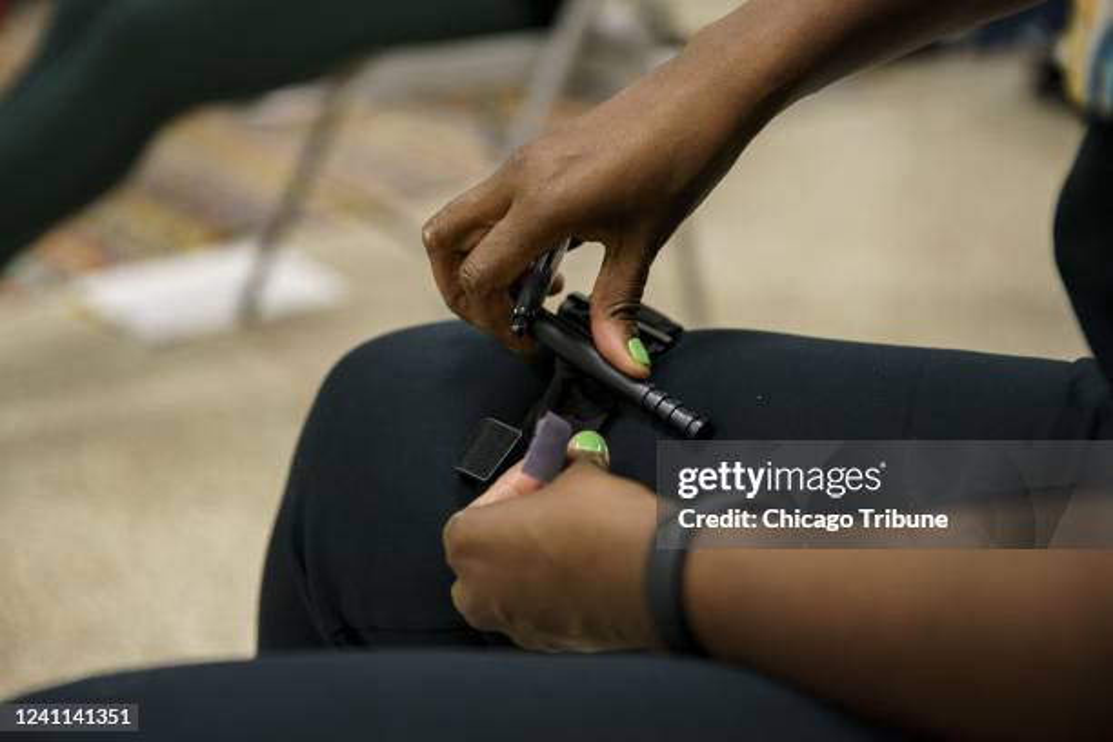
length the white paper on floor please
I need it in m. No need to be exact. 0.3 m
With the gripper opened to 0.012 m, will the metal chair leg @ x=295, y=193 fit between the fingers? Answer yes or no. No
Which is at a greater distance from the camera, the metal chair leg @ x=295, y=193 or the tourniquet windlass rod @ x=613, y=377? The metal chair leg
